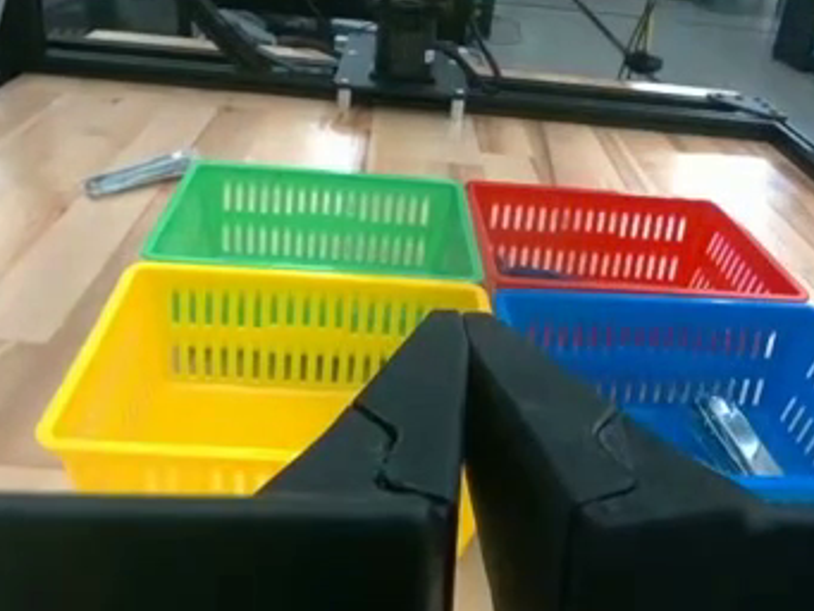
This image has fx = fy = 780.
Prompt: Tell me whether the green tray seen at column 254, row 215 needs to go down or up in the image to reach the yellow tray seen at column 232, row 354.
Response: Down

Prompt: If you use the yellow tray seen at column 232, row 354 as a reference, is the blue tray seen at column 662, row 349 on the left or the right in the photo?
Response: Right

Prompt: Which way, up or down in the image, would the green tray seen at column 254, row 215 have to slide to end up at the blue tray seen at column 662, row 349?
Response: Down

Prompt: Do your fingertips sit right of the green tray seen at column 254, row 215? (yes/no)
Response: Yes

